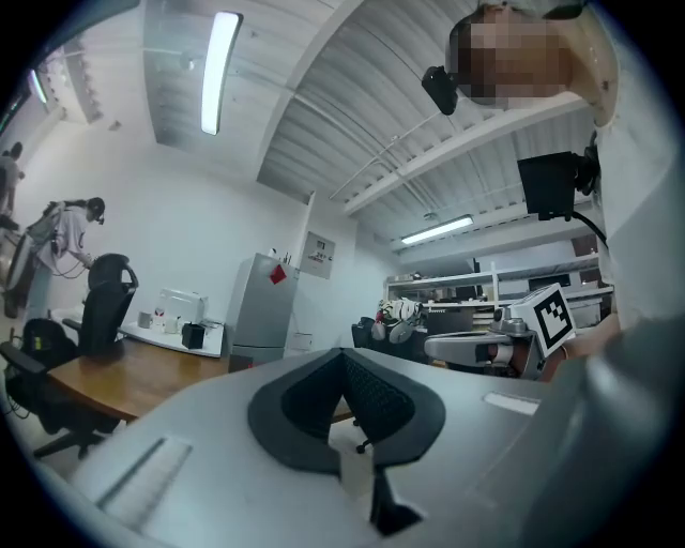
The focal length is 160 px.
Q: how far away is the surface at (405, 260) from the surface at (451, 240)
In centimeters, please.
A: roughly 119.3 cm
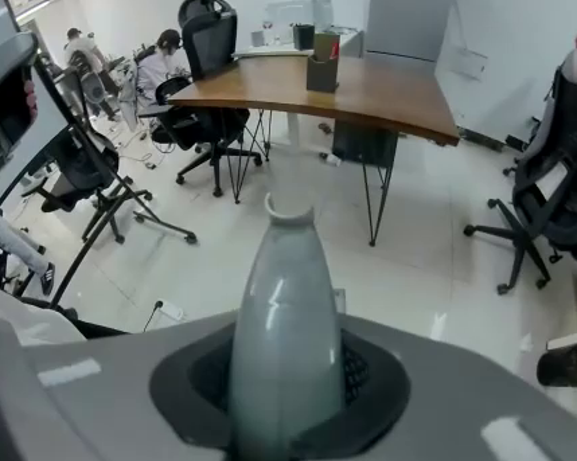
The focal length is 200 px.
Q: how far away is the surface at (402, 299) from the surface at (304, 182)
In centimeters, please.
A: roughly 92.3 cm
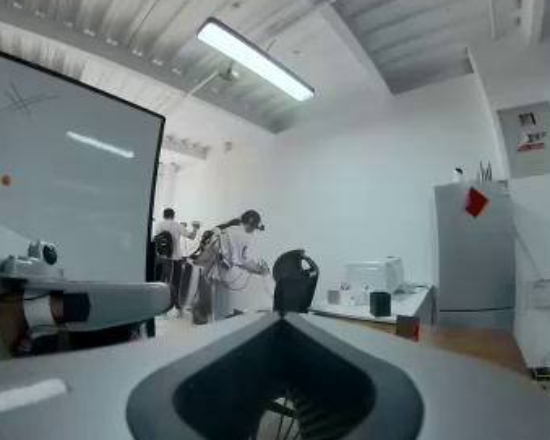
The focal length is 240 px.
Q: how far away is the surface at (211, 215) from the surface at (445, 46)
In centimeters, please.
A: roughly 405.1 cm
